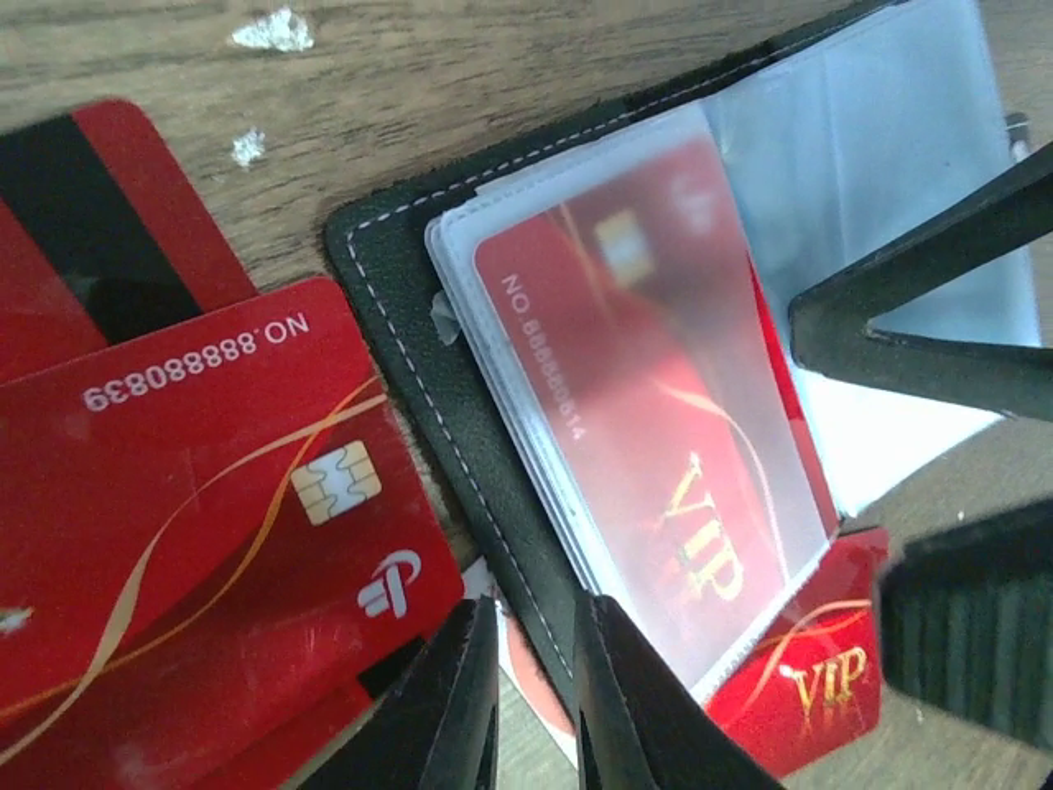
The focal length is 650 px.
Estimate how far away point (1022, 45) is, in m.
0.196
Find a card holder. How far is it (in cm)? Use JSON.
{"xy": [374, 237], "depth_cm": 9.0}
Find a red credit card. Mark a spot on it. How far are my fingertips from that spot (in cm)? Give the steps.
Where the fingertips would meet: at (537, 635), depth ≈ 9.5 cm
Red credit card: at (221, 534), depth ≈ 8.2 cm
Forward = object depth - fingertip depth = 8.2 - 9.5 = -1.3 cm
Right of the fingertips ≈ -4.1 cm
Down from the fingertips ≈ -1.8 cm
Straight-line distance = √(forward² + right² + down²) = √((-1.3)² + (-4.1)² + (-1.8)²) = 4.7 cm
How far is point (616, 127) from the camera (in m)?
0.107
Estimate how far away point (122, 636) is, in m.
0.077
